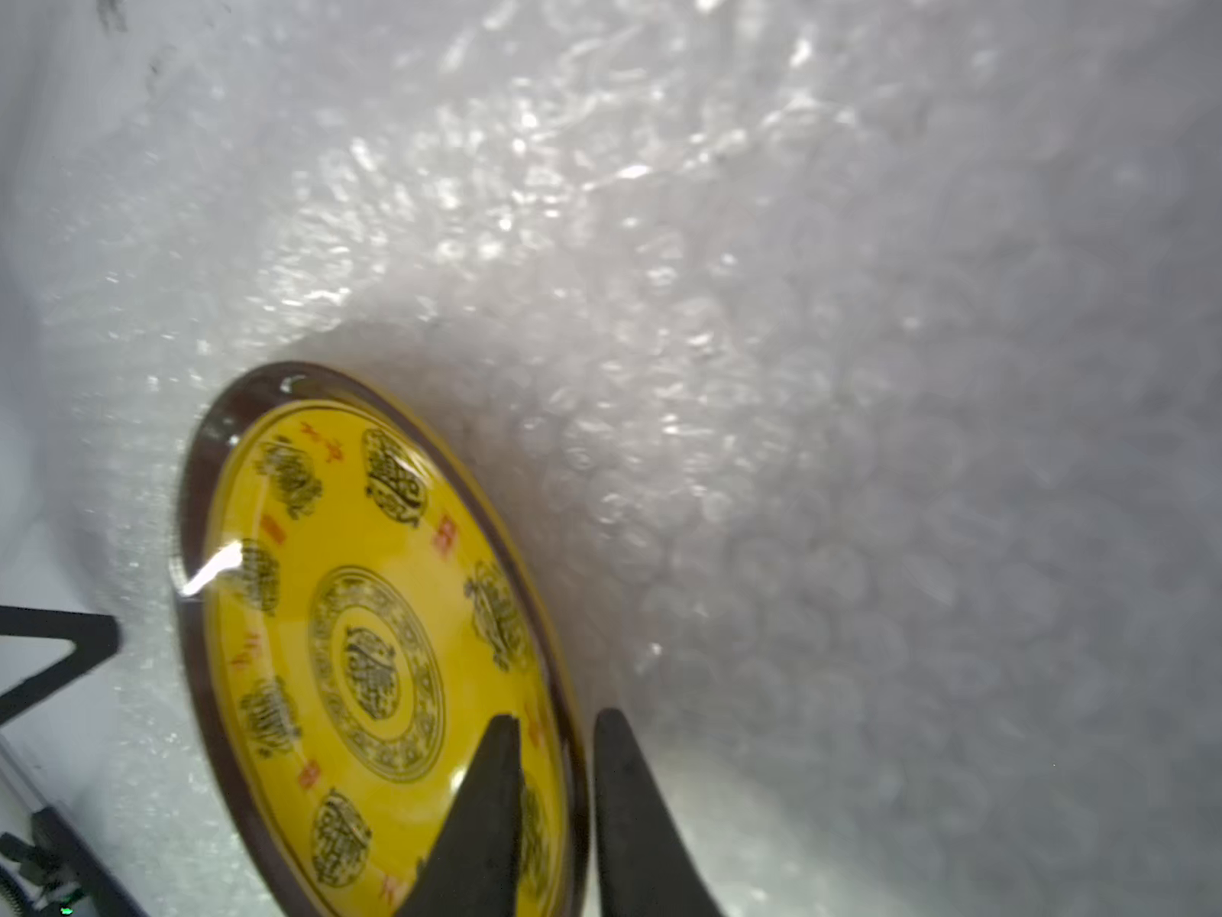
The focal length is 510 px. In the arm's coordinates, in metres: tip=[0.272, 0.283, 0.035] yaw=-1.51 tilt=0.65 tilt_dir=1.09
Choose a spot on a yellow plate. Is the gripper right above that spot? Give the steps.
Yellow plate: pixel (364, 628)
Where the gripper would land: (561, 742)
Gap right in the picture: about -0.069 m
Gap up in the picture: about -0.001 m
Picture right, in the arm's axes = (cos(yaw), sin(yaw)) = (cos(-1.51), sin(-1.51)) = (0.061, -0.998)
Picture up, in the arm's axes = (-sin(yaw), cos(yaw)) = (0.998, 0.061)
Move = gap right * picture right + gap up * picture up = -0.069 * (0.061, -0.998) + (-0.001) * (0.998, 0.061) = (-0.005, 0.069) m
New position = tip + move = (0.272, 0.283) + (-0.005, 0.069) = (0.267, 0.352) m
Length of the move = sqrt((-0.005)^2 + 0.069^2) = 0.069 m
Lined up (within 0.02 m)? 0.069 >= 0.02, so no
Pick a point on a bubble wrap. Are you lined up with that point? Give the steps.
Bubble wrap: pixel (822, 294)
Where the gripper would land: (561, 742)
Gap right in the picture: about 0.037 m
Gap up in the picture: about 0.076 m
Picture right, in the arm's axes = (cos(yaw), sin(yaw)) = (cos(-1.51), sin(-1.51)) = (0.061, -0.998)
Picture up, in the arm's axes = (-sin(yaw), cos(yaw)) = (0.998, 0.061)
Move = gap right * picture right + gap up * picture up = 0.037 * (0.061, -0.998) + 0.076 * (0.998, 0.061) = (0.078, -0.032) m
New position = tip + move = (0.272, 0.283) + (0.078, -0.032) = (0.350, 0.251) m
Length of the move = sqrt(0.078^2 + (-0.032)^2) = 0.084 m
Lined up (within 0.02 m)? 0.084 >= 0.02, so no
